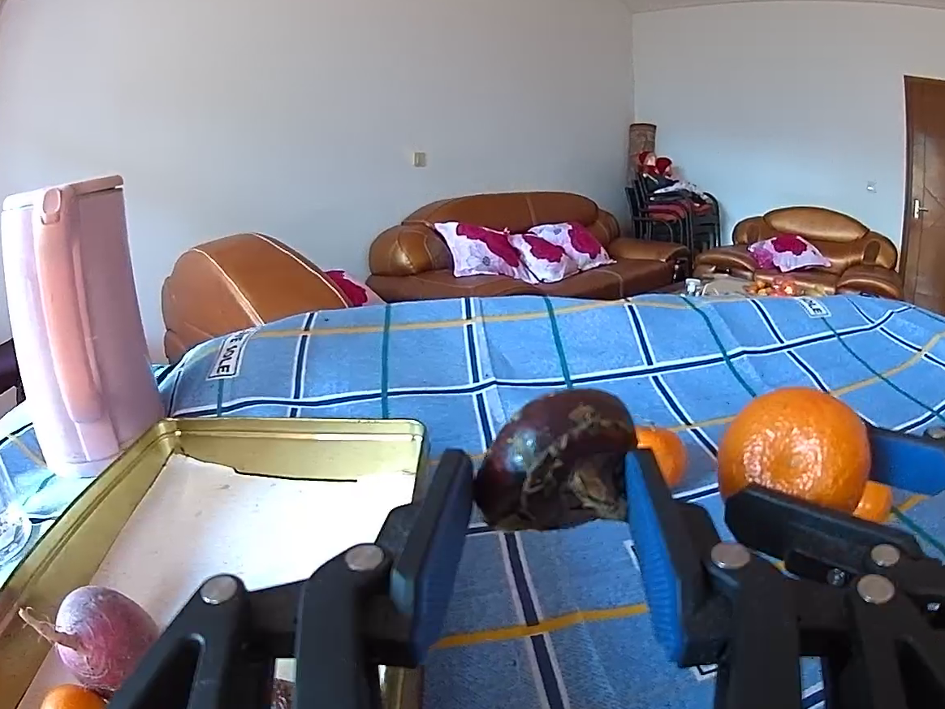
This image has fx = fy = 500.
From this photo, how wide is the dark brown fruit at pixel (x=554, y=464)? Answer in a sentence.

That'd be about 1.3 inches.

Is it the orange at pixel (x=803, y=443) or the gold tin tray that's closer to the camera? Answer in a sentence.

It's the orange.

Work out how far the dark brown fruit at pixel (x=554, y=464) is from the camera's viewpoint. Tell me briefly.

Somewhere near 4.3 inches.

